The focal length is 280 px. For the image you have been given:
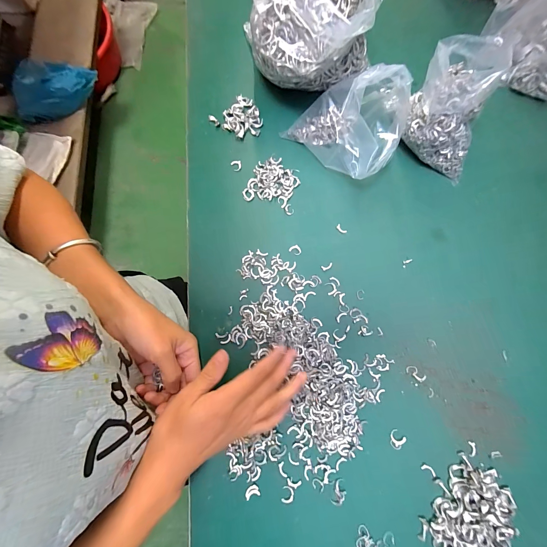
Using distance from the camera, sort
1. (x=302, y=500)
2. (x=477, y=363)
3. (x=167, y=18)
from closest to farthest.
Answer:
(x=302, y=500) → (x=477, y=363) → (x=167, y=18)

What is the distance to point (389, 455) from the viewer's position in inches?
11.53

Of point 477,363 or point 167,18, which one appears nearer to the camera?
point 477,363

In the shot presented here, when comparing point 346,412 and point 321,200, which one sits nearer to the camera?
point 346,412

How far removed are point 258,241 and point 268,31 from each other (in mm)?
226

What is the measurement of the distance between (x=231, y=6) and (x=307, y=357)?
0.521m

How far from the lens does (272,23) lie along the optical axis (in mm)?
299

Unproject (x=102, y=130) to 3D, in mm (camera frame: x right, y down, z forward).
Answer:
(-759, -634, 1232)

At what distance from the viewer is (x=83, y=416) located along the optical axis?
0.580 ft

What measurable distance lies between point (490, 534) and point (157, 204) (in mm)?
1220

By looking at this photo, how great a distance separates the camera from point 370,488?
288 mm

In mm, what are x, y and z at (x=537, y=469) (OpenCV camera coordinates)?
(278, 206, 293)

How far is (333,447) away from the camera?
291 mm

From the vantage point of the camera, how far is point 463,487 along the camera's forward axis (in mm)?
283

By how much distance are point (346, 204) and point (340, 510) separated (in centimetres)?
33.5

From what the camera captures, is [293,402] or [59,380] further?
[293,402]

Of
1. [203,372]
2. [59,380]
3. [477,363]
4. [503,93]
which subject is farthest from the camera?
[503,93]

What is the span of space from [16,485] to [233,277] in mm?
236

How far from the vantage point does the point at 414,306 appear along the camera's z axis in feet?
1.080

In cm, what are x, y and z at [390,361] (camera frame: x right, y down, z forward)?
(13.1, 9.9, 31.4)

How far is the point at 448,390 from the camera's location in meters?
0.308

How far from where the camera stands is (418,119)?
1.055ft

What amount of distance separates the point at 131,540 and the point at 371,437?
236 mm
